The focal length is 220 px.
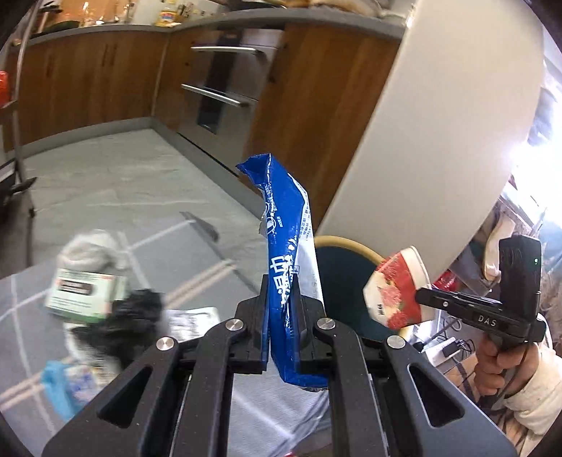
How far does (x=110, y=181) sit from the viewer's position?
75.6 cm

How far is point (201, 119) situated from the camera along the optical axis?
2.987ft

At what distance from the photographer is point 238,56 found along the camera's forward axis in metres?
0.659

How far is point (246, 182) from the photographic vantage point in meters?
0.833

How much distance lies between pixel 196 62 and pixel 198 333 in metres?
1.160

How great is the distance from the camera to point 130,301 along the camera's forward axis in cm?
18.2

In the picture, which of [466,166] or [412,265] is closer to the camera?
[412,265]

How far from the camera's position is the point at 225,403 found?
0.044m

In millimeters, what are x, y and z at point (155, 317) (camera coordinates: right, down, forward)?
(-136, 96, 199)

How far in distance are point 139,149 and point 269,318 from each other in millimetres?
1338

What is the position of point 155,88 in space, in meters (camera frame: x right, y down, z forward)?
(-0.876, -0.979, 1.138)

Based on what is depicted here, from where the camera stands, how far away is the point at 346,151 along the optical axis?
1.807 feet

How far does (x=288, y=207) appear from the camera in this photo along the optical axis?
124 millimetres

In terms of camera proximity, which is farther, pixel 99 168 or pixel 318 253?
pixel 99 168

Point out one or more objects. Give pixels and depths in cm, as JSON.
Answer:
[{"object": "bin", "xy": [341, 281], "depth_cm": 47.8}, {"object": "black plastic bag", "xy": [128, 321], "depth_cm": 15.2}, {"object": "grey rug", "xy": [196, 267], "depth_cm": 32.3}]

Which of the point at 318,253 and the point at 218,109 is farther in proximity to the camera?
the point at 218,109

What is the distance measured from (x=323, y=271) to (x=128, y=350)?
397mm

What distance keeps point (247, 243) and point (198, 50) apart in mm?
918
